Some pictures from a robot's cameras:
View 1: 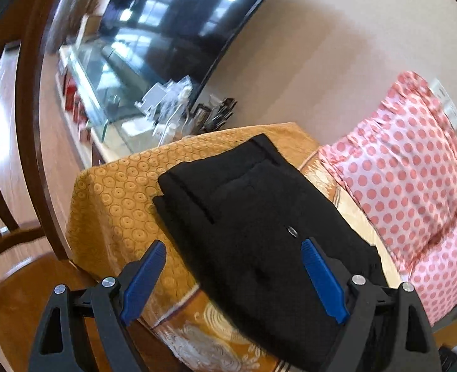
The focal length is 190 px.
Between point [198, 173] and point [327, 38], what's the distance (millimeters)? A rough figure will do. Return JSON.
{"estimate_mm": 656}
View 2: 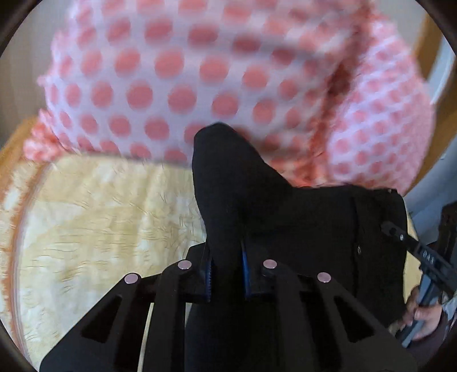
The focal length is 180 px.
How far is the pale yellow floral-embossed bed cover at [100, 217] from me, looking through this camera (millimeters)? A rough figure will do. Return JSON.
{"estimate_mm": 150}
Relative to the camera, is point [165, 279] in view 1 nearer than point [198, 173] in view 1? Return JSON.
{"estimate": true}
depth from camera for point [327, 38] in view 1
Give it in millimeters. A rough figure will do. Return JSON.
{"estimate_mm": 440}
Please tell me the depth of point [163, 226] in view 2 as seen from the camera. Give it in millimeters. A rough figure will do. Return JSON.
{"estimate_mm": 172}
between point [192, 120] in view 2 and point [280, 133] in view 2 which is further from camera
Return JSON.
{"estimate": "point [280, 133] in view 2"}
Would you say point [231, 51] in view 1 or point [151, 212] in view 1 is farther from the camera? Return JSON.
{"estimate": "point [231, 51] in view 1"}
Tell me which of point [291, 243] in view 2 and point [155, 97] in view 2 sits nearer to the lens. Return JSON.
{"estimate": "point [291, 243] in view 2"}
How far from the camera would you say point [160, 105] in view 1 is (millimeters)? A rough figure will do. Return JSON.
{"estimate_mm": 552}
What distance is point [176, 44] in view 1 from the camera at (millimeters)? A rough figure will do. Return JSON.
{"estimate_mm": 568}
